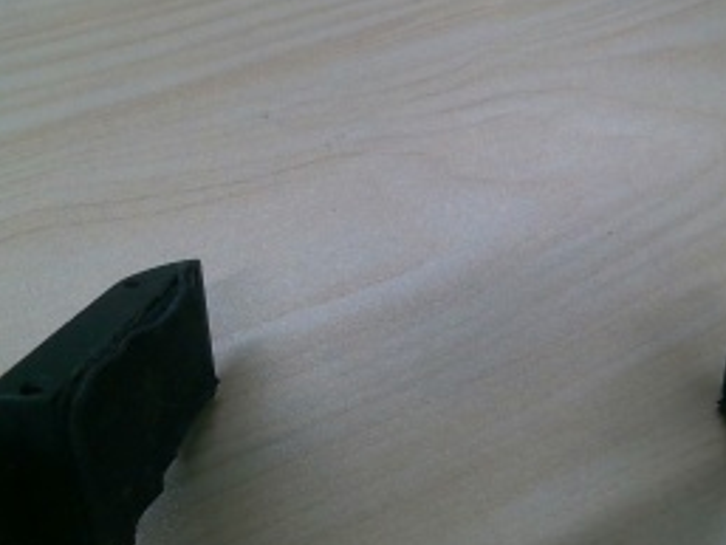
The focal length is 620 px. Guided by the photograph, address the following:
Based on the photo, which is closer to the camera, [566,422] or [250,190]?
[566,422]

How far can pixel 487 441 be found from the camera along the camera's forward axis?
0.329 feet

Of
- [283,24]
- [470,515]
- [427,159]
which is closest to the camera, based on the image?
[470,515]

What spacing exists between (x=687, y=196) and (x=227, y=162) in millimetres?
94

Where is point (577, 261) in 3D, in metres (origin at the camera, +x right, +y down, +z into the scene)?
(0.041, -0.002, 0.113)

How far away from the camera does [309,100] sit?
0.13 meters

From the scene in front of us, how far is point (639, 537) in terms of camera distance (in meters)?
0.09

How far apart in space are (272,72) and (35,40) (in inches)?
2.21

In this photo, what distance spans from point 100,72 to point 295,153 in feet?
0.17

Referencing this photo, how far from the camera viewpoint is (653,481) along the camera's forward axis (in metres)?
0.10

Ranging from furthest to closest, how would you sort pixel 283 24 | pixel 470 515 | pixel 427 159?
pixel 283 24 > pixel 427 159 > pixel 470 515

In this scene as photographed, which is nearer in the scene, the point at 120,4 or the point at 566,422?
the point at 566,422

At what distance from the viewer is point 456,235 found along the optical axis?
116 millimetres

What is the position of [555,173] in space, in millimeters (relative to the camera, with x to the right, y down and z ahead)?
(39, -20, 121)

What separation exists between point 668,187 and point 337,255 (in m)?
0.07

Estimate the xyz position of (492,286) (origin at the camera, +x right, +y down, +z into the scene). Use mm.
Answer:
(24, 3, 112)

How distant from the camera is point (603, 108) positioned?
5.09 inches

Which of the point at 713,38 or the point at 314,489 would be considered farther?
the point at 713,38

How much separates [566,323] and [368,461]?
42mm

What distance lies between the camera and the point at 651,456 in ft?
0.32

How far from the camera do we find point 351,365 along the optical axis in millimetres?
107

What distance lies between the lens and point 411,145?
0.411 ft

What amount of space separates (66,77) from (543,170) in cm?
10.7
